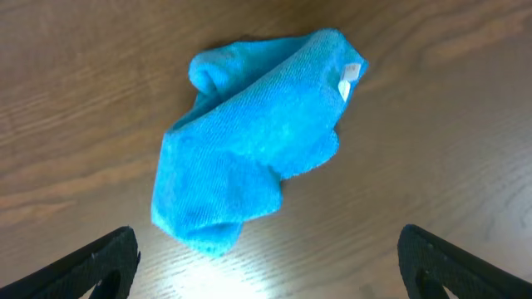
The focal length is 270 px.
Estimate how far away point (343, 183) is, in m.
0.26
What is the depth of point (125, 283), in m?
0.09
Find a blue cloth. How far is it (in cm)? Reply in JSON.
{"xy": [288, 78], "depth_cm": 20.1}
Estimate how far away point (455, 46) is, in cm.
25.1
